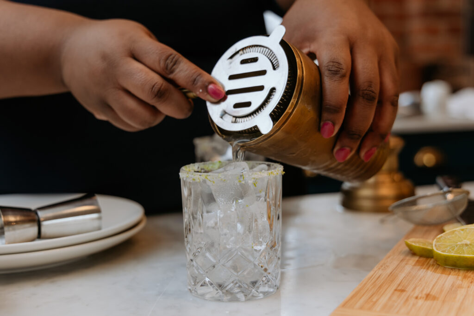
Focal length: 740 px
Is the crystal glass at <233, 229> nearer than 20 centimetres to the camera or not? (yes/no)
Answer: no
